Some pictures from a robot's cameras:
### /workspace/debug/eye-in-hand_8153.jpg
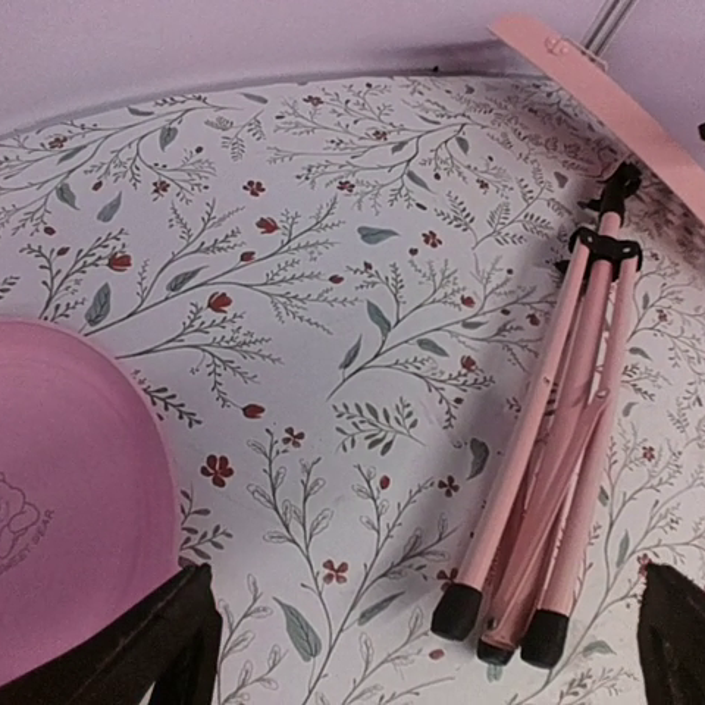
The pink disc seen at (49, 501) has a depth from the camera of 18.9 cm.
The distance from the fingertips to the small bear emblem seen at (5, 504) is 22.4 cm.
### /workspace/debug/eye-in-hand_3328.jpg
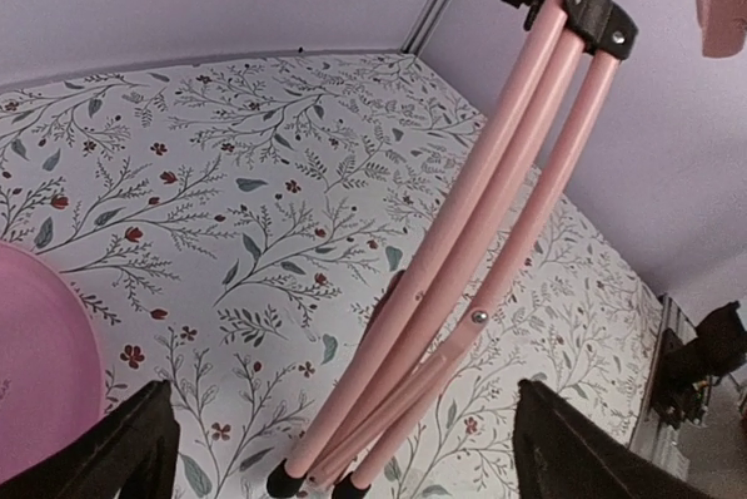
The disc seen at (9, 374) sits 24.9 cm from the gripper's fingertips.
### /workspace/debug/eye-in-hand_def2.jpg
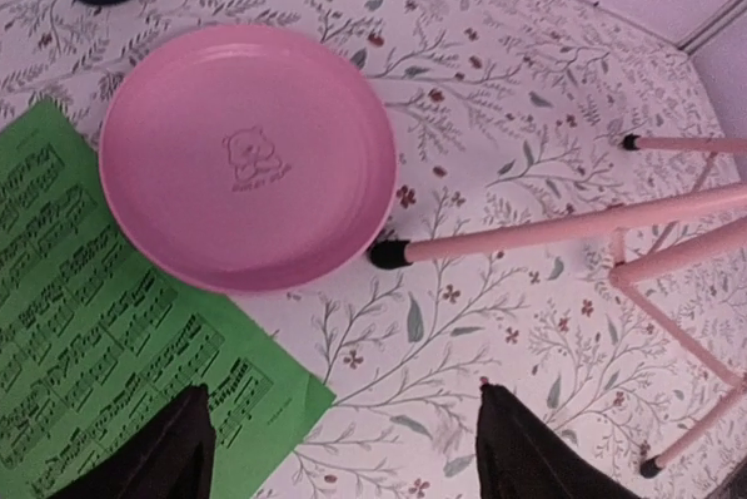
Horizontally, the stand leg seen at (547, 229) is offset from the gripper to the right.
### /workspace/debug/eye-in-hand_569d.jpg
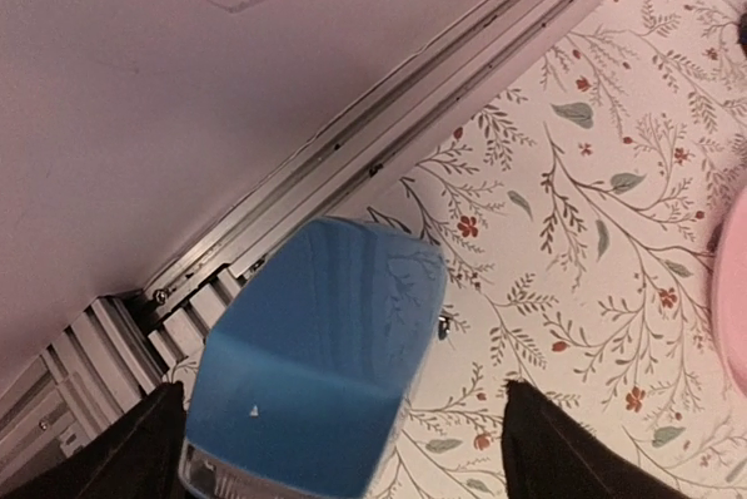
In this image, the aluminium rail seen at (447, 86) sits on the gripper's right.
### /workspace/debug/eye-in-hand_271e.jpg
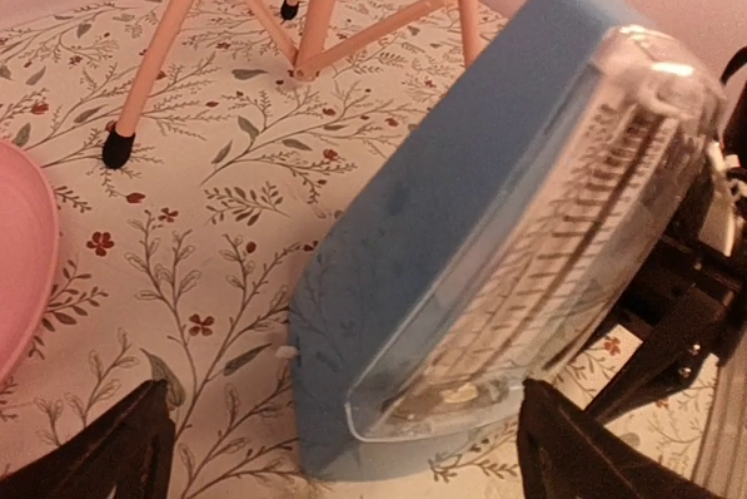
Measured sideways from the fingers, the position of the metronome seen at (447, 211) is 2.5 cm right.
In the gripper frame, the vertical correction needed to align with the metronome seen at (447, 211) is 3.9 cm up.
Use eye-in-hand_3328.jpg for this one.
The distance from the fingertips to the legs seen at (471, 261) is 10.3 cm.
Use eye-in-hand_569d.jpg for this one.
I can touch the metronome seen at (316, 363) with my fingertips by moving 0.5 cm left, 2.9 cm up and 1.0 cm back.
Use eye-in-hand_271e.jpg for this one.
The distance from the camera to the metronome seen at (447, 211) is 10.1 cm.
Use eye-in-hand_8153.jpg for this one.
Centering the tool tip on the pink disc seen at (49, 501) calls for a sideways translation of 18.4 cm left.
